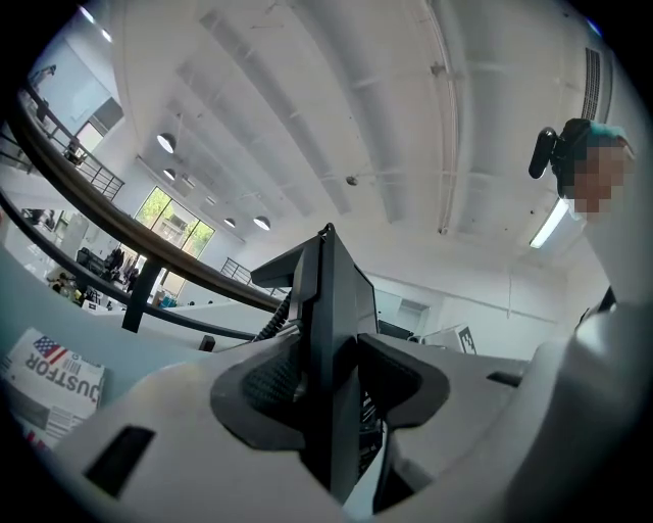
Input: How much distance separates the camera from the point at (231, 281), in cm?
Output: ~56.0 cm
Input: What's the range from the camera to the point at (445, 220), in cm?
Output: ~263.4 cm
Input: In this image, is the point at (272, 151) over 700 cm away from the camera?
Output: Nope
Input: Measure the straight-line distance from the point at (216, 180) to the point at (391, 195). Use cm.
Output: ~568.8 cm
